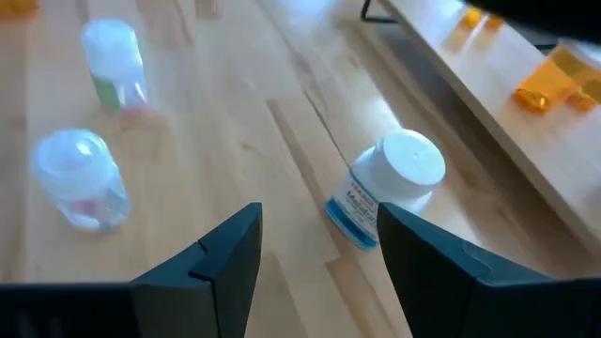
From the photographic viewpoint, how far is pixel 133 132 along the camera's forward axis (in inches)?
9.26

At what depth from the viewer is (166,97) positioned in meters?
0.264

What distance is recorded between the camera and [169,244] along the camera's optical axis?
0.647 ft

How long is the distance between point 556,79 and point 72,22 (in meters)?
0.474

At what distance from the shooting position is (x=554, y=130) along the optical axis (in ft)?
1.028

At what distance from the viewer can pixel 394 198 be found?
17.9cm

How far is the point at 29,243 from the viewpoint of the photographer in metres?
0.176

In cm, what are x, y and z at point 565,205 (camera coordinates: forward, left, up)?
(25.6, -22.4, -2.9)

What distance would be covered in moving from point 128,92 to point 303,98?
0.157 meters

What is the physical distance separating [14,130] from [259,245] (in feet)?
0.742

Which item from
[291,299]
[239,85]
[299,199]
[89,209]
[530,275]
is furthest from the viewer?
[239,85]

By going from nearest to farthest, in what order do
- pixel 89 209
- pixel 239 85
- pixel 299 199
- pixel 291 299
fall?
pixel 89 209 < pixel 291 299 < pixel 299 199 < pixel 239 85

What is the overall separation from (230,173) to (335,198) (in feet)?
0.275

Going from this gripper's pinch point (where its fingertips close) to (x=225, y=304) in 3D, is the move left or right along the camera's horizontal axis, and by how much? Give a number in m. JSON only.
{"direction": "left", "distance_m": 0.027}

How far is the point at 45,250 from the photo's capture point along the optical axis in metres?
0.176

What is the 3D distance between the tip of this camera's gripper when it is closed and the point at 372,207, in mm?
89

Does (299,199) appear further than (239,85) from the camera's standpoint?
No

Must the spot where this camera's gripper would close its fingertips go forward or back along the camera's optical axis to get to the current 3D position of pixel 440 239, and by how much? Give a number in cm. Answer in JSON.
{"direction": "back", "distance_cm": 3.2}

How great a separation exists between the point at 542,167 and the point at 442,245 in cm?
27.0

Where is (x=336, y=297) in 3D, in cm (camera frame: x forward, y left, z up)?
(20.9, -2.4, -8.6)

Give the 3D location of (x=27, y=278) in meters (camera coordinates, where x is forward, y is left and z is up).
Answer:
(0.167, 0.151, -0.059)

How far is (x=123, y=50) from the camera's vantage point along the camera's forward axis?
202 mm

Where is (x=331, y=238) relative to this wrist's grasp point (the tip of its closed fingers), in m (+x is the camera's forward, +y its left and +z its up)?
(0.123, -0.013, -0.032)

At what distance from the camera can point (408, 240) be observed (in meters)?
0.085

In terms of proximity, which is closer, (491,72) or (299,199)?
(299,199)

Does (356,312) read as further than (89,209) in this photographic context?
Yes

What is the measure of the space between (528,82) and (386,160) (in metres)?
0.265
